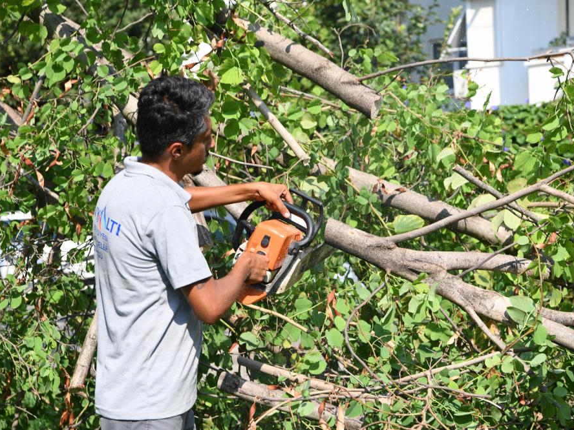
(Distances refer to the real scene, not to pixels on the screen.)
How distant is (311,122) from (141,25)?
8952 mm

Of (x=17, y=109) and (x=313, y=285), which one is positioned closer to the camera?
(x=313, y=285)

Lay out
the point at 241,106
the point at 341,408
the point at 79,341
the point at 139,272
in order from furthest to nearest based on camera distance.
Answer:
the point at 79,341 → the point at 241,106 → the point at 341,408 → the point at 139,272

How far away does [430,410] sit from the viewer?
2.34m

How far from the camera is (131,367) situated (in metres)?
2.01

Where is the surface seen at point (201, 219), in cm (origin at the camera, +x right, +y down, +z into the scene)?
(-35, 2, 286)

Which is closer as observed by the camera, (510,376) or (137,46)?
(510,376)

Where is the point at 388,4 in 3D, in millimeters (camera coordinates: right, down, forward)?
(1586, -3278, 10802)

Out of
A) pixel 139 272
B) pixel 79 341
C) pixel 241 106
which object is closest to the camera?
pixel 139 272

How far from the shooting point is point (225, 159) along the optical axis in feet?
10.3

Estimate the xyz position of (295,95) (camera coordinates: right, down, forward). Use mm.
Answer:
(46, -632, 3685)

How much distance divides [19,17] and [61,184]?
2.53 ft

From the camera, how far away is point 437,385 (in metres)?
2.44

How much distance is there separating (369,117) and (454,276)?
2.40 feet

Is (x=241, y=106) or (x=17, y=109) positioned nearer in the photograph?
(x=241, y=106)

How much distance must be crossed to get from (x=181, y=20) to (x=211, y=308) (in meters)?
1.44

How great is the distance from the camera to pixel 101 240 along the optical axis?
206 cm

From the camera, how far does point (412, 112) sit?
3207 millimetres

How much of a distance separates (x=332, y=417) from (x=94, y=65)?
1.84m

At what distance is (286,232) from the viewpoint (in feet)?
7.36

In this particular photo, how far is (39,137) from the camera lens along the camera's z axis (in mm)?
3074

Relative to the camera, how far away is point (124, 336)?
2.02m

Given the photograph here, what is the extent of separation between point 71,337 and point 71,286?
0.27m
